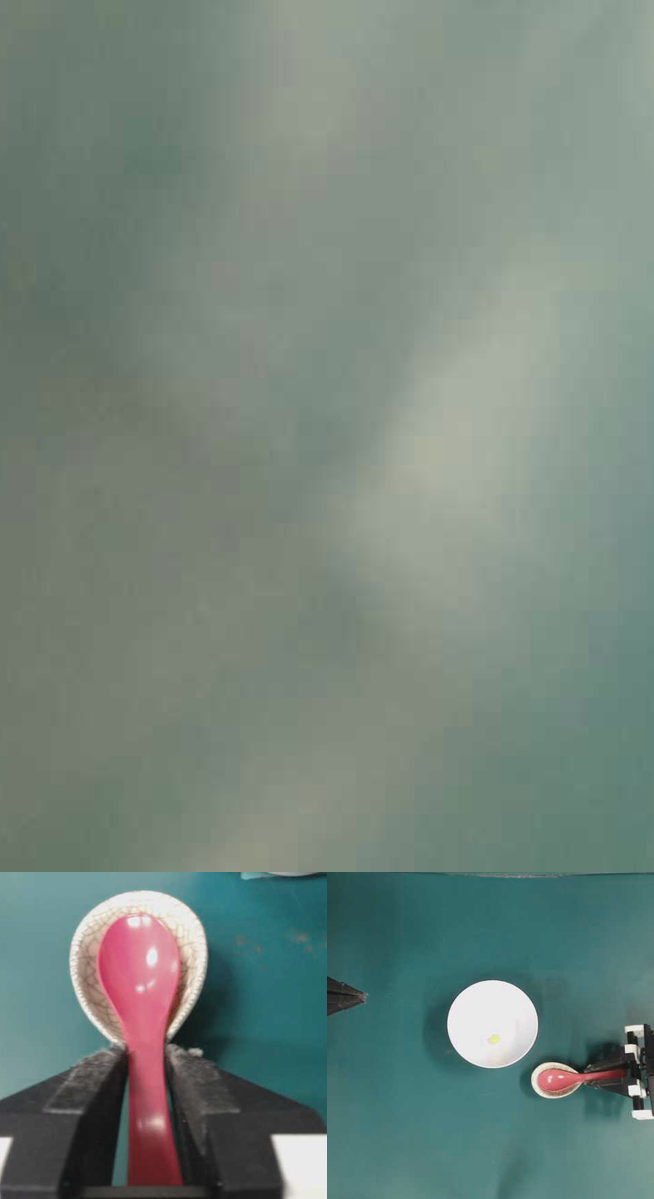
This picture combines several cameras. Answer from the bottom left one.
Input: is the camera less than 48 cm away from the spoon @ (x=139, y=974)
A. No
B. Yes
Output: B
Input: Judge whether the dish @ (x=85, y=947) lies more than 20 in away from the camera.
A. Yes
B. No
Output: B
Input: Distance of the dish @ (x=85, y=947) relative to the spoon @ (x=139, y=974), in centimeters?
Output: 3.0 cm
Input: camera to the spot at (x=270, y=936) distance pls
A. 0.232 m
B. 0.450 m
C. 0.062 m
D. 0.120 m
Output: A
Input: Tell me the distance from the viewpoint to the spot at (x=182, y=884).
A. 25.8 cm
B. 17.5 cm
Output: A
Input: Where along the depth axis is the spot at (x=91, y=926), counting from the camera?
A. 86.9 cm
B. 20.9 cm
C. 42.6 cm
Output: B
